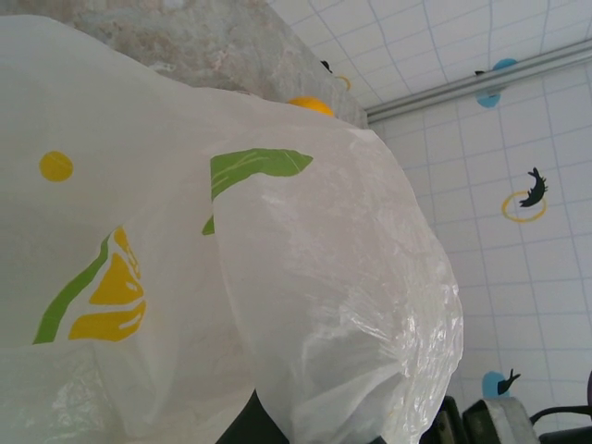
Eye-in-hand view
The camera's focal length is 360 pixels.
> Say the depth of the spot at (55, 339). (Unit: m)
0.207 m
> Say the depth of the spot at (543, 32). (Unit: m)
0.675 m
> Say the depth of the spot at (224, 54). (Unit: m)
0.405 m
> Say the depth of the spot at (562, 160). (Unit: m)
0.732 m
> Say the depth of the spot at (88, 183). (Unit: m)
0.240 m
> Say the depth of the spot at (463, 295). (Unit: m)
0.787 m
